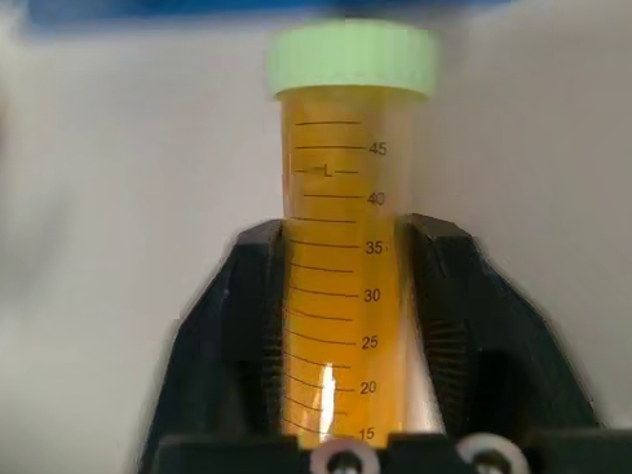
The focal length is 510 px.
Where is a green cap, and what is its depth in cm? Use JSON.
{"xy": [353, 53], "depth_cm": 9.0}
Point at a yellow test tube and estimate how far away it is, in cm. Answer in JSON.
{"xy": [350, 79], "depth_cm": 9.1}
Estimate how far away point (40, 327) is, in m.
0.217
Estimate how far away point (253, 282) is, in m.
0.081
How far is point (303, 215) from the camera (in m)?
0.103
